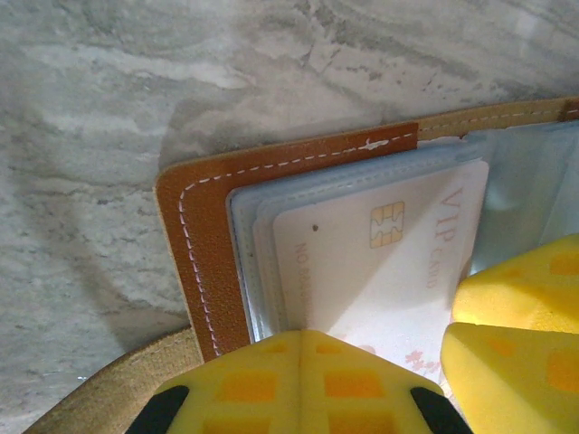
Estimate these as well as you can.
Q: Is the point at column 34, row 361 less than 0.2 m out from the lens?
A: yep
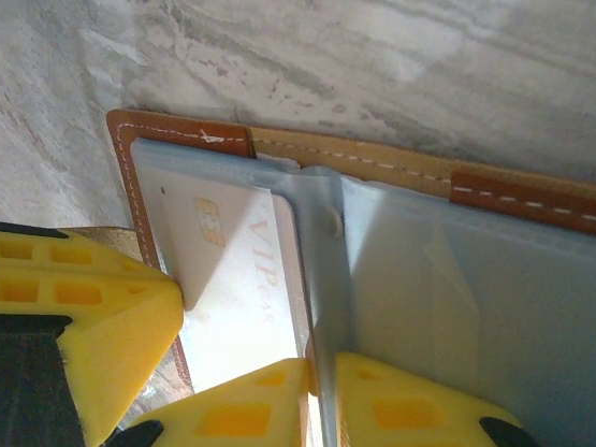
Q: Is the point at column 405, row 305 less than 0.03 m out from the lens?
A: nope
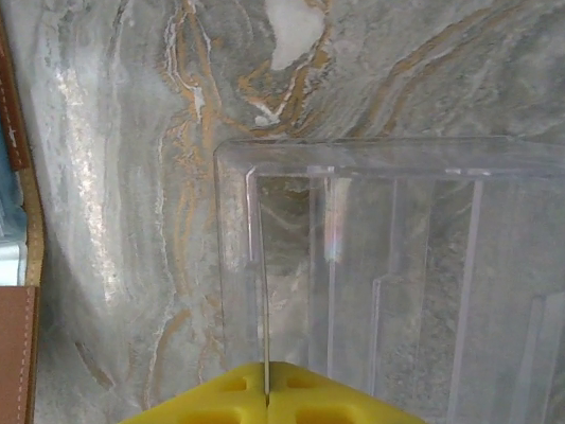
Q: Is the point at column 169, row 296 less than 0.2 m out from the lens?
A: yep
